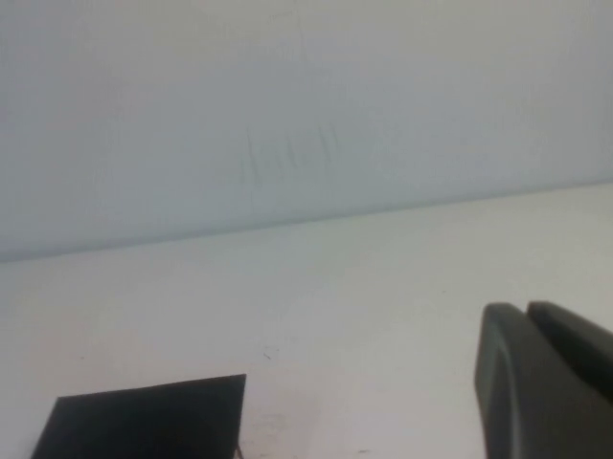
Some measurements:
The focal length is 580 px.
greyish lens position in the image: Greyish lens not visible
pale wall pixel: (306, 105)
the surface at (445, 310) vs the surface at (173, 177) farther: The surface at (173, 177)
